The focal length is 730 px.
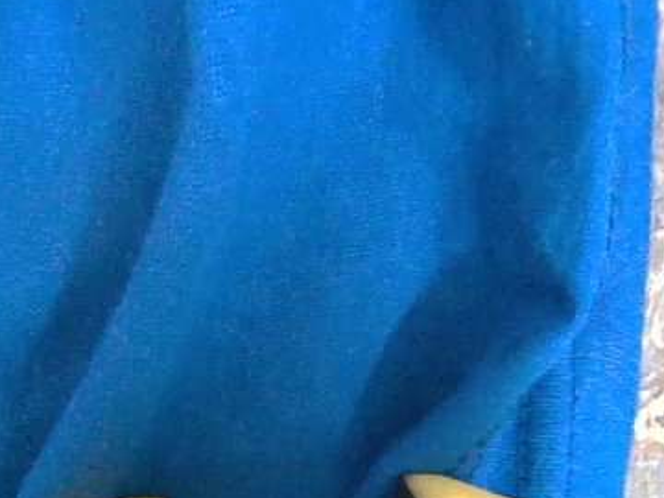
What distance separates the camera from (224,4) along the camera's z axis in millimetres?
86

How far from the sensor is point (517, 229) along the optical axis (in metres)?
0.100

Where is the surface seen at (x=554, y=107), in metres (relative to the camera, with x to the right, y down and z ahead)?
(0.029, -0.018, 0.097)

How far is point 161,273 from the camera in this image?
0.283 ft

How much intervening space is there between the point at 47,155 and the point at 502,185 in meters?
0.059

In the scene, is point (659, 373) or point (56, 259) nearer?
point (56, 259)

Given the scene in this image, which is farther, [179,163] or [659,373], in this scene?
[659,373]

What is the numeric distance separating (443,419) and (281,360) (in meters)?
0.024

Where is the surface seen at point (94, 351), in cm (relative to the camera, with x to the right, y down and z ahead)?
(-2.9, 1.2, 8.5)

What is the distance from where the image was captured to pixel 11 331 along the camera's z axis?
8.4 cm

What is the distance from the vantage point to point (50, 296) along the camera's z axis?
0.085 metres

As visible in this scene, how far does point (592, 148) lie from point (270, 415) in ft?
0.178

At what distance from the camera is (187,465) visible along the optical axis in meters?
0.091

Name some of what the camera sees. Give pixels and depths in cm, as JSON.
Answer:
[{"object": "blue cloth", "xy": [244, 170], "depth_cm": 8.9}]

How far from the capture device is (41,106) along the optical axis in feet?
0.276

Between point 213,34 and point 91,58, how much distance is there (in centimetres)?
1.5

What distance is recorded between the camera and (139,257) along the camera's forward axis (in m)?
0.086
